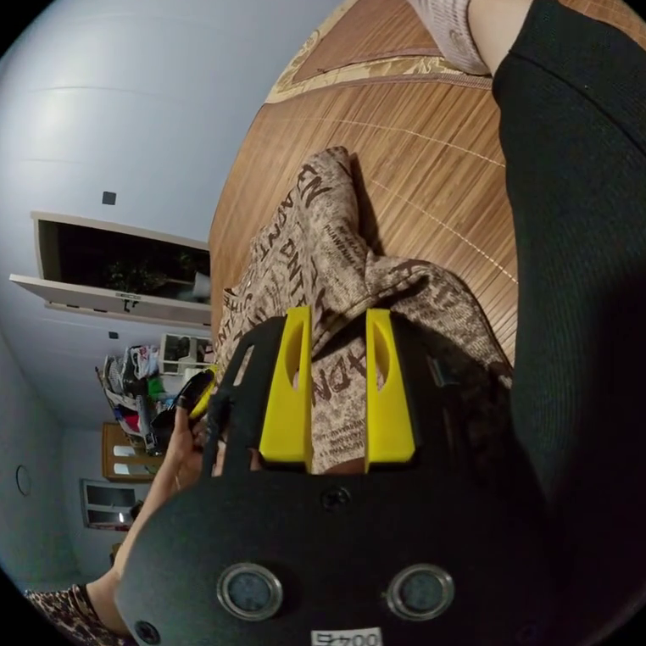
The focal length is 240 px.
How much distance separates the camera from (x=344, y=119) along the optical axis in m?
0.275

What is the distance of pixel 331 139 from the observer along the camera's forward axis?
0.976 ft

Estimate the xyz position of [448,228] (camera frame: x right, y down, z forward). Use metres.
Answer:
(0.094, -0.072, 0.154)

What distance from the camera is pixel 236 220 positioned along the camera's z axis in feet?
2.415

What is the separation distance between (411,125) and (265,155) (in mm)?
566

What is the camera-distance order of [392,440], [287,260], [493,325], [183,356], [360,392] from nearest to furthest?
[392,440], [493,325], [360,392], [287,260], [183,356]

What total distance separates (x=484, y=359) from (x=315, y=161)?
0.840 ft

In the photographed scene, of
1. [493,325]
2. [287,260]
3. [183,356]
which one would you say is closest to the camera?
[493,325]

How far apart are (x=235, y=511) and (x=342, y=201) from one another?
8.89 inches

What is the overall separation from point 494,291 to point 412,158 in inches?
5.80

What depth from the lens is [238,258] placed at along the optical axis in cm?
61.5

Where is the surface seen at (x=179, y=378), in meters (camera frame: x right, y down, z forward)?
(-1.552, 0.591, 2.266)

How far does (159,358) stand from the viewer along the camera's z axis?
2.160 meters

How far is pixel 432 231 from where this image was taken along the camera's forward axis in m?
0.165

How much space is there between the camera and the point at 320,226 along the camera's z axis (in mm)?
198

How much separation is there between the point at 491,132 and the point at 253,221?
0.545 metres

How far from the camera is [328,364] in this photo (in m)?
0.243

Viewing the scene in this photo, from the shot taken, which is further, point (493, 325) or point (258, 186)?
point (258, 186)

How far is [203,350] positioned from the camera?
8.085 ft

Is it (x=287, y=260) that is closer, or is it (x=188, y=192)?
(x=287, y=260)

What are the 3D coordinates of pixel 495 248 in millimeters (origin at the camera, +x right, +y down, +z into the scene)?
(113, -49, 126)

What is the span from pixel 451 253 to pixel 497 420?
11.9 centimetres

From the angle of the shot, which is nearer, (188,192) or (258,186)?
(258,186)
